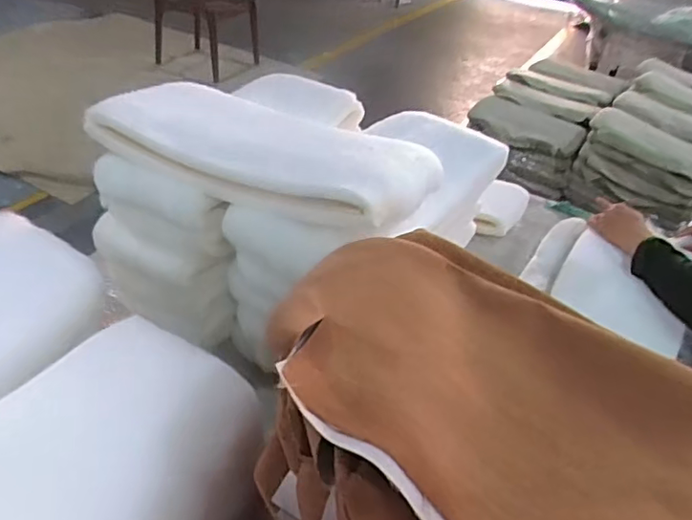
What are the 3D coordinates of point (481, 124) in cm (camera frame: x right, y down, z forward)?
(51.8, -51.8, 223.8)

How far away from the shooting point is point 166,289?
816 millimetres

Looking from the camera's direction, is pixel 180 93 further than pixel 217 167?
Yes

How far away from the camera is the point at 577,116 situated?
2331 mm

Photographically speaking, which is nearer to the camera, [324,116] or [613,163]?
[324,116]

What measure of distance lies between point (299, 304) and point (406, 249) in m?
0.145

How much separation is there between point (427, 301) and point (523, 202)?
2.742ft

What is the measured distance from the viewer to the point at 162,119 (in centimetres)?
76.6

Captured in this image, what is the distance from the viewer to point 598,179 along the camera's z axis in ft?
7.025

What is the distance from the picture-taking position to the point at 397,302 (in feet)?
1.722

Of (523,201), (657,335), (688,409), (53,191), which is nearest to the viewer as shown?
(688,409)

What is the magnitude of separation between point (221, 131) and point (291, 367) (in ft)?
1.328

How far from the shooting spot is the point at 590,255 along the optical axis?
107.6 cm

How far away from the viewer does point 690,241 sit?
1.188 m

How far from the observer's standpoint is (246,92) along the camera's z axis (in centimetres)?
106.1

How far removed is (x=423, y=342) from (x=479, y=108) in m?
1.902

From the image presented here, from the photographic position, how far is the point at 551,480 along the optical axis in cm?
45.7

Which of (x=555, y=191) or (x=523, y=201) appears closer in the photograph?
(x=523, y=201)

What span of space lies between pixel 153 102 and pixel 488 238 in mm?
708

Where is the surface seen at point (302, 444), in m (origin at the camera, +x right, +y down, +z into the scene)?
(-0.035, 0.149, 0.471)

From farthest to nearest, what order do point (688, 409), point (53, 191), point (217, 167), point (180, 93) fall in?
point (53, 191) > point (180, 93) > point (217, 167) > point (688, 409)

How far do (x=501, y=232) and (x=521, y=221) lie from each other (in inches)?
4.38

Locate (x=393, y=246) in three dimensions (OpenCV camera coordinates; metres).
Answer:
(0.047, -0.014, 0.586)
